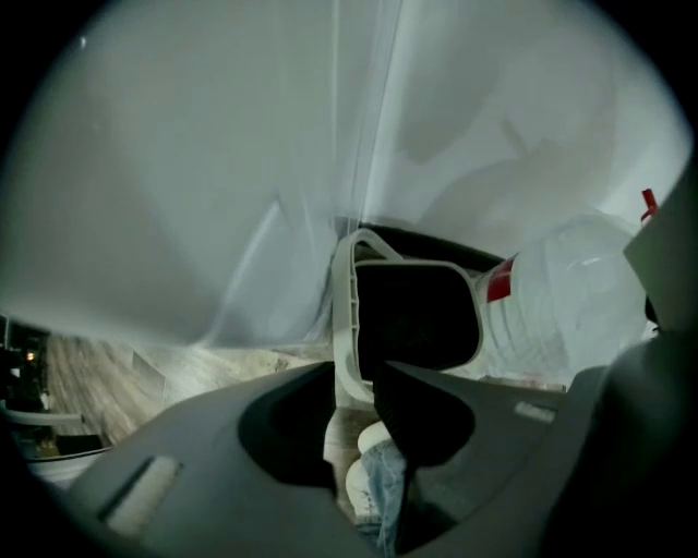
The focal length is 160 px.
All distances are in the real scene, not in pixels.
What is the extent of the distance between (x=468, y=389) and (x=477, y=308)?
0.933ft

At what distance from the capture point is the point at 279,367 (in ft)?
1.13

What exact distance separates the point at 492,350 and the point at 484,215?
0.950 feet

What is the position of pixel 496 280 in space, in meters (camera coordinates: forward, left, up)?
(0.247, -0.273, -0.001)

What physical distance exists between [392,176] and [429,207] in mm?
114

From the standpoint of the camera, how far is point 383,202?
0.34 meters

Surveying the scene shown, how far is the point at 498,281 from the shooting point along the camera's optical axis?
24.0cm

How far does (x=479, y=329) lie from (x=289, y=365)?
1.318 ft

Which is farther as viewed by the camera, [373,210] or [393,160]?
[373,210]

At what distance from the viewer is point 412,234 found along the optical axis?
41.4cm

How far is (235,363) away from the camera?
33.6cm

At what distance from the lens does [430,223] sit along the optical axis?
1.224 ft

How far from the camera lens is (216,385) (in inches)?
12.52

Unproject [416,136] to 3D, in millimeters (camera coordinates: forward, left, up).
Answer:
(200, -104, 226)

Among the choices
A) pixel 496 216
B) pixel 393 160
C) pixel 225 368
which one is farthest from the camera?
pixel 225 368

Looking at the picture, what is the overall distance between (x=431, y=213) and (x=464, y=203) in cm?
7.6

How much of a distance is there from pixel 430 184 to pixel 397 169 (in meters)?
0.07

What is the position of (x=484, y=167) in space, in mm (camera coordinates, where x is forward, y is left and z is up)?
(206, -236, 198)

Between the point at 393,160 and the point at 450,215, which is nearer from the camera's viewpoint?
the point at 393,160

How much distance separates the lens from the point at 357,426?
1.049 ft

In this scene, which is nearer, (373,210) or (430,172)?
(430,172)

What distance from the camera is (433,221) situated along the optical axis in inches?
14.26

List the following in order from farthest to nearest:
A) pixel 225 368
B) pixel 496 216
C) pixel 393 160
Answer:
pixel 225 368 > pixel 496 216 > pixel 393 160
